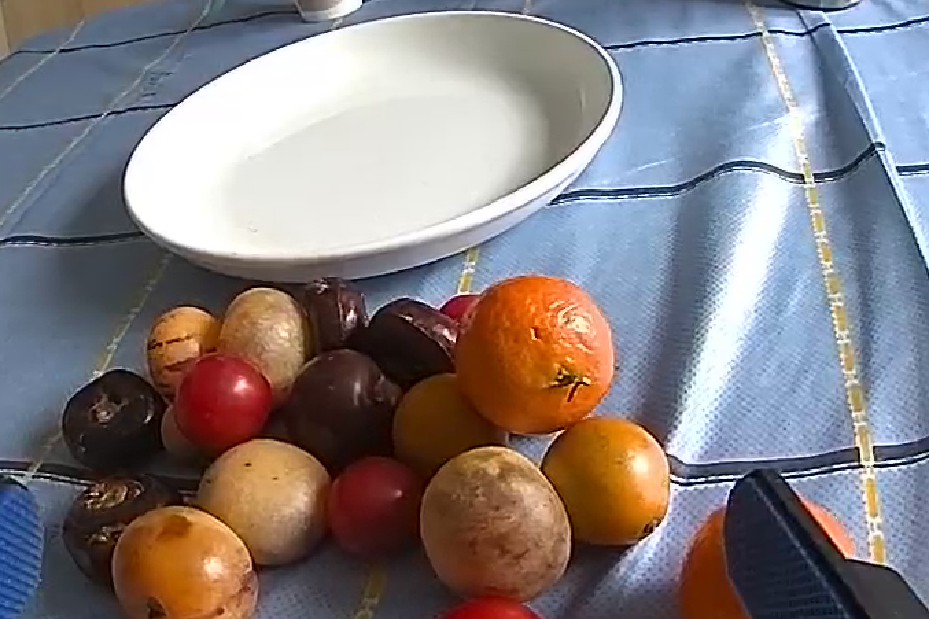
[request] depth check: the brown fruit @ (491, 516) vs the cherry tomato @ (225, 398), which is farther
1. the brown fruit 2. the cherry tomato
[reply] 2
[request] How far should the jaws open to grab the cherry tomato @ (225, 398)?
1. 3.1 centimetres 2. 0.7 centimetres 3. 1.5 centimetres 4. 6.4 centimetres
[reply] 1
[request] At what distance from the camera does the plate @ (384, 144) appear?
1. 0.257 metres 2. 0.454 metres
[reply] 2
